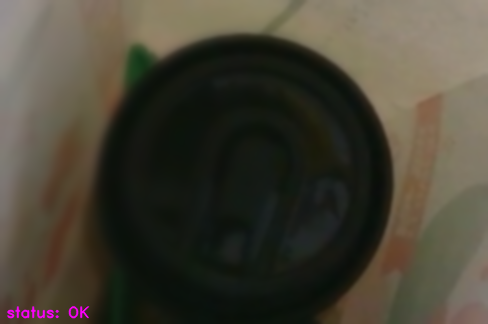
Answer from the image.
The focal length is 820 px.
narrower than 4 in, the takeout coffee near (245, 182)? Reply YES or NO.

YES.

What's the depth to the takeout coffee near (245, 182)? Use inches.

9.2

